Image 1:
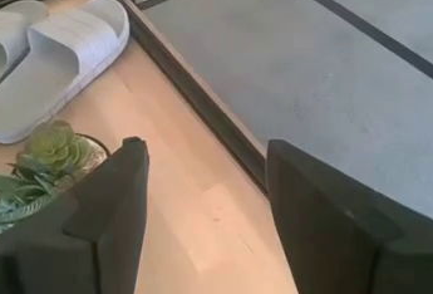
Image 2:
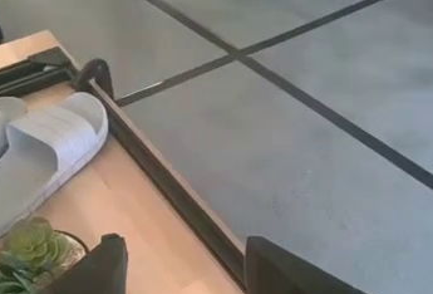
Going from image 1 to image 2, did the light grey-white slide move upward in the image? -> no
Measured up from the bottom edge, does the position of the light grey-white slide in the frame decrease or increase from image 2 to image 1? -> increase
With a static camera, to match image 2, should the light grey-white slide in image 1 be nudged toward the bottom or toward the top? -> toward the bottom
